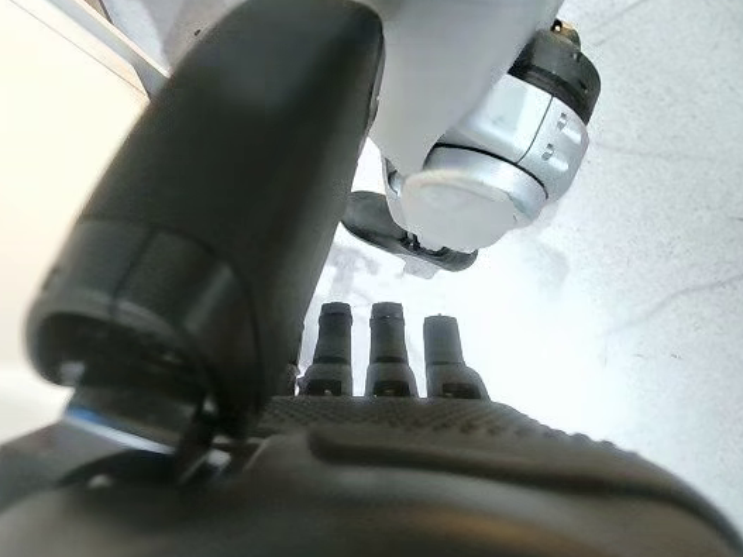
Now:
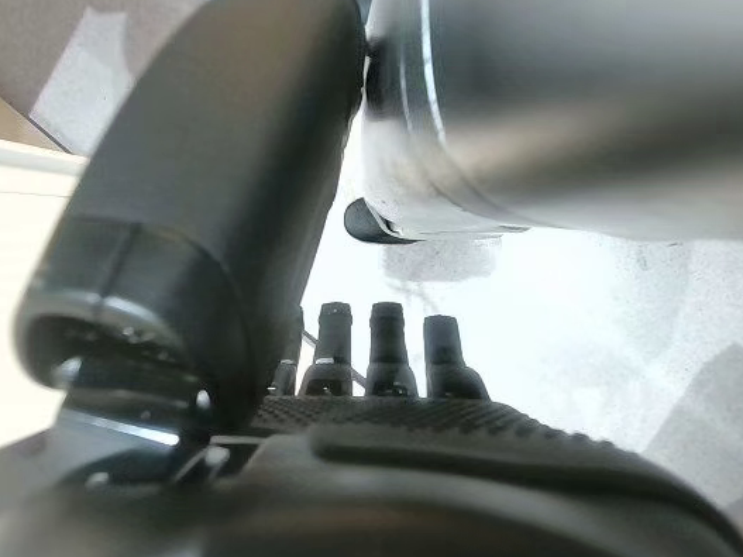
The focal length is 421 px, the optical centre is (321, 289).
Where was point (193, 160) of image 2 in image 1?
moved
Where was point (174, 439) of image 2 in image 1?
moved
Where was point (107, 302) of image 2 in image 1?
moved
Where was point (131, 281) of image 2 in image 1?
moved
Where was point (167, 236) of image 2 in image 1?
moved
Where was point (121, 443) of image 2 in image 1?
moved
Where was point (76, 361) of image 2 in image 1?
on the gripper
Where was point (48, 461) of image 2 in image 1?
on the gripper
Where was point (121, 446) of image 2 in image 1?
moved
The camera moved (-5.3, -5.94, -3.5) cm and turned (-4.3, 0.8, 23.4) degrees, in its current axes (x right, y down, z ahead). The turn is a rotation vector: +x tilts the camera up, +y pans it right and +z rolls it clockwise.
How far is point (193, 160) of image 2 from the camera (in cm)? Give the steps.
Same point in image 1: it moved, so can't triangulate
Depth ≈ 5.8 cm
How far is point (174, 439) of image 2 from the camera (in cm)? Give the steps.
Same point in image 1: it moved, so can't triangulate
Depth ≈ 5.5 cm
